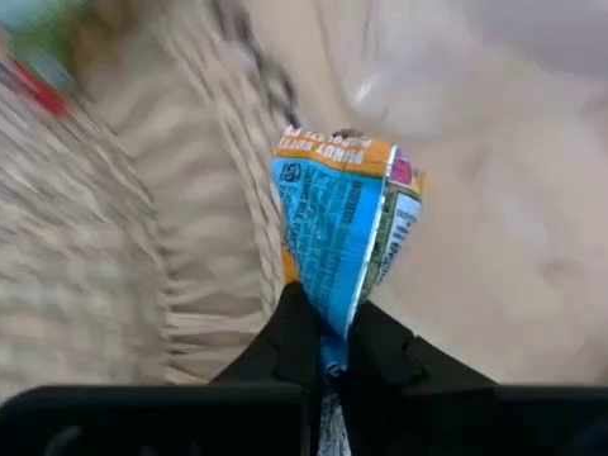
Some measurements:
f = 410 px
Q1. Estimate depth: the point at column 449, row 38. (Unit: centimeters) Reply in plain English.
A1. In this image, the depth of the point at column 449, row 38 is roughly 15.2 cm.

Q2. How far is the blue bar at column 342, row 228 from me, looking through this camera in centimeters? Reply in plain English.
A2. The distance from the camera to the blue bar at column 342, row 228 comes out to 8.4 cm.

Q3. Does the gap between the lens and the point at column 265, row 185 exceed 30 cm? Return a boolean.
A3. False

